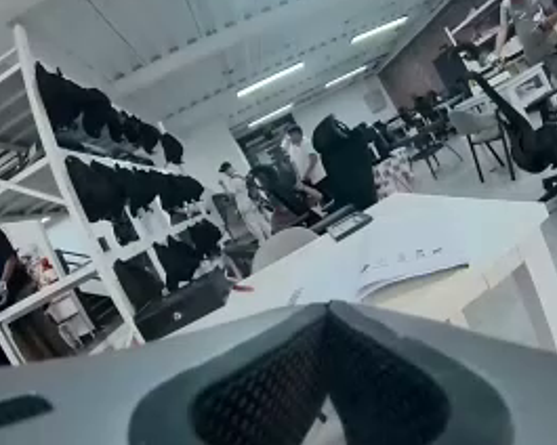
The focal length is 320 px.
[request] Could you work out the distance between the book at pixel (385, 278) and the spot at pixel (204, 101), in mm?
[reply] 4842 millimeters
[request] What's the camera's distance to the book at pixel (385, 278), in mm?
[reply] 396 millimeters
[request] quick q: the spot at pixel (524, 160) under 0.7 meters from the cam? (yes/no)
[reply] no
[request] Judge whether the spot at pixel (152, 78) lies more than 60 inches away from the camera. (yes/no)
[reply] yes
